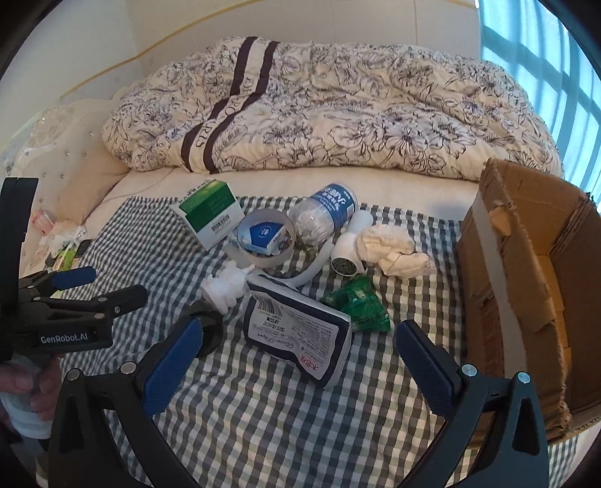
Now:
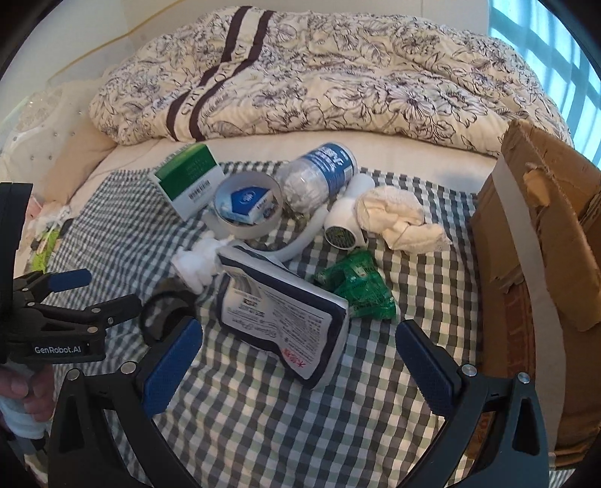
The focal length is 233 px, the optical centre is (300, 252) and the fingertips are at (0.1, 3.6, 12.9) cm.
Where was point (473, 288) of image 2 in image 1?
[457, 304]
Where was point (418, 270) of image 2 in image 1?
[409, 291]
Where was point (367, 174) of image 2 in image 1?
[366, 210]
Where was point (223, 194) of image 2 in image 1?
[243, 228]
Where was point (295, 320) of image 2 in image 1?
[310, 332]
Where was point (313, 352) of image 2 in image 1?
[324, 357]
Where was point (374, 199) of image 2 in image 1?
[370, 236]
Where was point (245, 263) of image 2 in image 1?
[269, 288]
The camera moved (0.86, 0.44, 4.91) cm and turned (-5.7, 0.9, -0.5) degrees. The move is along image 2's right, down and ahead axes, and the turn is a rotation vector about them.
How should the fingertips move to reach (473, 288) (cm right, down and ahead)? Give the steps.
In image 1: (457, 304)
Lens distortion: too large to triangulate
Depth ≈ 18.4 cm
Right of the camera ≈ 17.4 cm
Down from the camera ≈ 3.7 cm
From the fingertips = (right, down, depth) - fingertips = (17.4, 3.7, 18.4) - (0.1, 3.6, 12.9) = (17.3, 0.1, 5.5) cm
Between the fingers? no
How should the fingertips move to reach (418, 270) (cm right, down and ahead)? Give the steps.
In image 1: (409, 291)
Lens distortion: small
Without the rotation = (409, 291) rotated by (5.7, -0.9, 0.5) degrees = (403, 268)
Shift in x = 403 - 418 = -15 px
Pixels from centre = 403 - 300 = 103 px
Depth = (focal length * move right - pixels from centre * move ahead) / shift = (233 * 0.86 - 103 * 4.91) / (-15) = (200.38 - 505.73) / (-15) = -305.35 / (-15) = 20.4 cm
Right of the camera ≈ 11.4 cm
Down from the camera ≈ 1.8 cm
From the fingertips = (right, down, depth) - fingertips = (11.4, 1.8, 20.4) - (0.1, 3.6, 12.9) = (11.3, -1.8, 7.5) cm
Between the fingers? no
